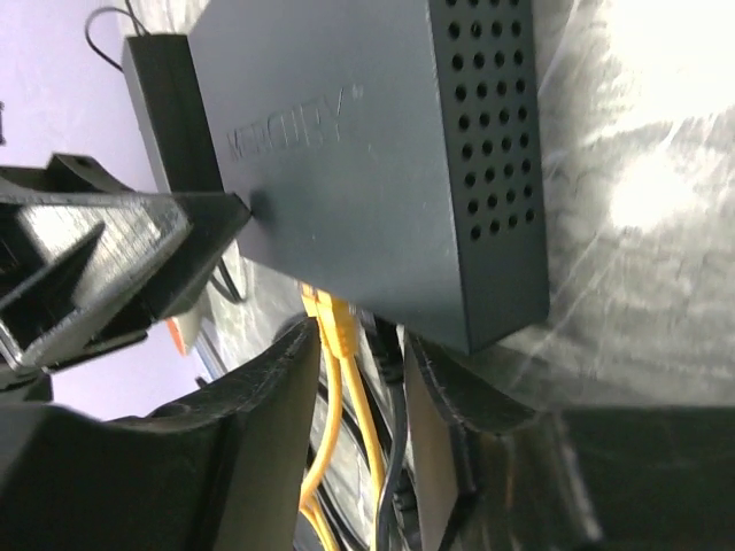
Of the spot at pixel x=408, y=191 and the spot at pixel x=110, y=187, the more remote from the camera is the spot at pixel x=110, y=187.
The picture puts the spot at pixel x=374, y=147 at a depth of 9.5 cm.
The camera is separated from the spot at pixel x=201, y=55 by 18.0 cm.
